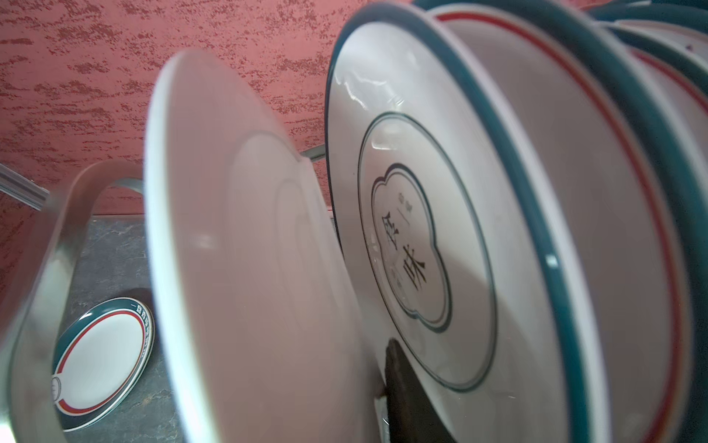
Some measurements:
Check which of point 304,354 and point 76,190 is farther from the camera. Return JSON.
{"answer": "point 76,190"}
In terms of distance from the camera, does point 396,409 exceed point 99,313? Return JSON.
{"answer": false}
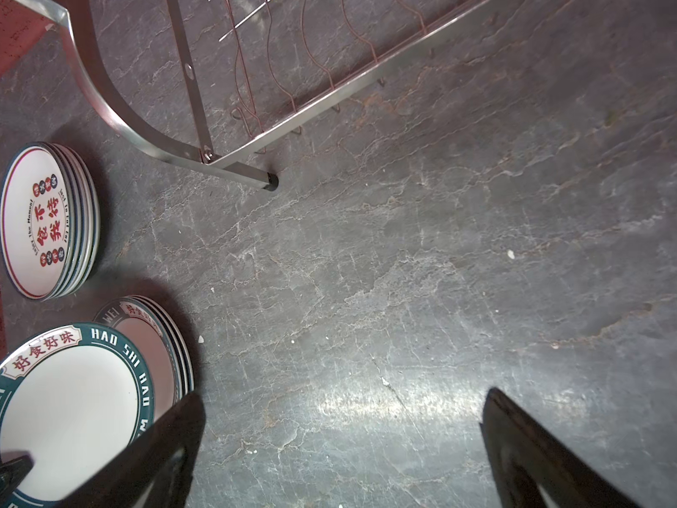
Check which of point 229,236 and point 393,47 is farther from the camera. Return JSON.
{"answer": "point 229,236"}
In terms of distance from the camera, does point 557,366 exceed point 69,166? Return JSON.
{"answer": false}
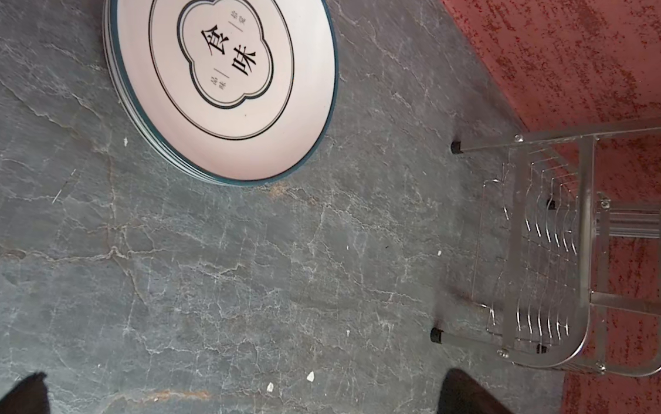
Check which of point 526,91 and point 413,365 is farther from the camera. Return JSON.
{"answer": "point 526,91"}
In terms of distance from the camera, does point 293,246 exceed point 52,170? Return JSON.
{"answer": true}
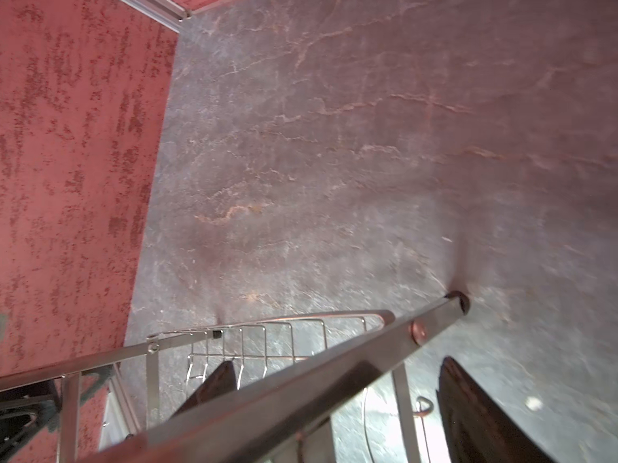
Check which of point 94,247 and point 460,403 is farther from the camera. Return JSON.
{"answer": "point 94,247"}
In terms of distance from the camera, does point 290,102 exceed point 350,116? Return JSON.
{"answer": true}
